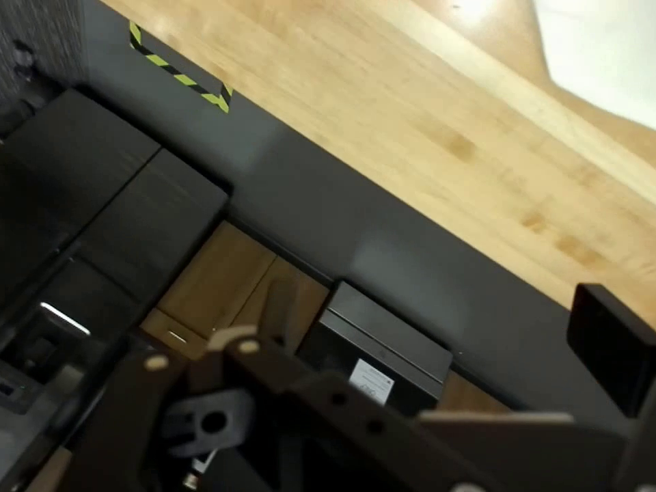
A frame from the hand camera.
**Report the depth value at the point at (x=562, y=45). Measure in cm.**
around 34.5 cm

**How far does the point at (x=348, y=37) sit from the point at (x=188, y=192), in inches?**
around 71.1 in

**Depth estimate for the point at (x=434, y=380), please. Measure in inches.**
around 96.6 in

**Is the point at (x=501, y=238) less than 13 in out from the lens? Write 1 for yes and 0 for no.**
0

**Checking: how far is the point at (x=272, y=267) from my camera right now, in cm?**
around 238.3 cm

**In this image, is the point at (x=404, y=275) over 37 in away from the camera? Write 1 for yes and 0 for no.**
1

